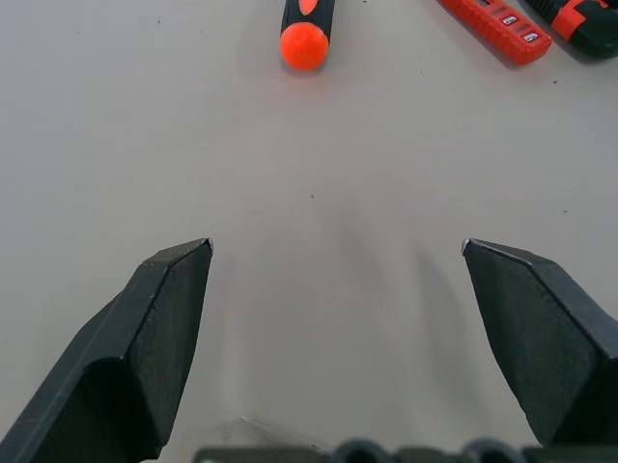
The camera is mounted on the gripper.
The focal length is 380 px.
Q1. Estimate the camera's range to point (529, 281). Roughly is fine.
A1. 74 mm

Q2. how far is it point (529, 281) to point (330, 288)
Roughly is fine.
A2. 77 mm

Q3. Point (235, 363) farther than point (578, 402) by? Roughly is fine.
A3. 67 mm

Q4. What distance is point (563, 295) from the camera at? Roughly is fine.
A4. 67 mm

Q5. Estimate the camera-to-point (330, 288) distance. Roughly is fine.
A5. 142 mm

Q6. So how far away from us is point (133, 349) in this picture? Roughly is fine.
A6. 59 mm

